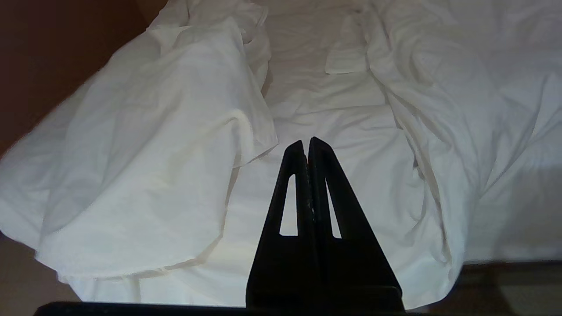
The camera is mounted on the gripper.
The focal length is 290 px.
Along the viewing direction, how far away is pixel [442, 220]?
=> 34.4 cm
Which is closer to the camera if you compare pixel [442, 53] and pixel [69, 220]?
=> Pixel [69, 220]
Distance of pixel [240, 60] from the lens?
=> 36.2 cm
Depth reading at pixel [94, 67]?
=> 169.3 cm
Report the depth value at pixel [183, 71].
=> 35.4 cm
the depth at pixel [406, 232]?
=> 34.7 cm
